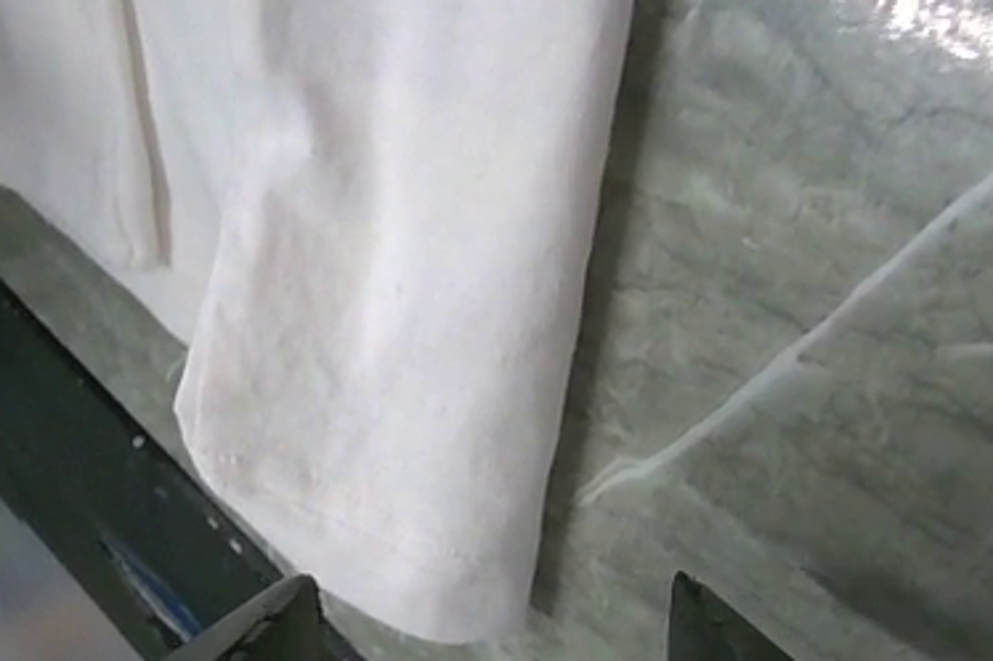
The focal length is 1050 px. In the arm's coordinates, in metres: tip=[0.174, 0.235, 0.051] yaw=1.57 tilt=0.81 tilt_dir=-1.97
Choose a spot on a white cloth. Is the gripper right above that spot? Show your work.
White cloth: pixel (375, 25)
Where the gripper would land: (665, 487)
Offset right in the picture ≈ -0.058 m
Offset up in the picture ≈ 0.065 m
Picture right, in the arm's axes = (cos(yaw), sin(yaw)) = (cos(1.57), sin(1.57)) = (0.001, 1.000)
Picture up, in the arm's axes = (-sin(yaw), cos(yaw)) = (-1.000, 0.001)
Move = offset right × picture right + offset up × picture up = -0.058 × (0.001, 1.000) + 0.065 × (-1.000, 0.001) = (-0.065, -0.058) m
Goal = tip + move = (0.174, 0.235) + (-0.065, -0.058) = (0.109, 0.177) m
Distance to move = √((-0.065)² + (-0.058)²) = 0.087 m
Lined up (within 0.02 m)? 0.087 ≥ 0.02, so no
